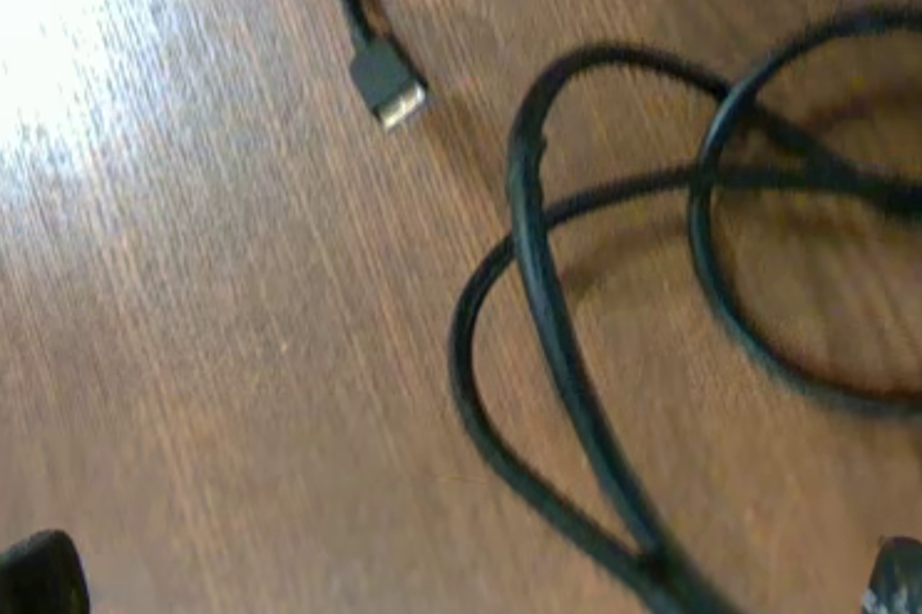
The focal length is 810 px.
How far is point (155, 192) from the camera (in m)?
0.229
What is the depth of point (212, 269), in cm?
22.3
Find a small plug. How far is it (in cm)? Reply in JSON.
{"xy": [391, 85], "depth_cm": 21.3}
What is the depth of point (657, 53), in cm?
21.2
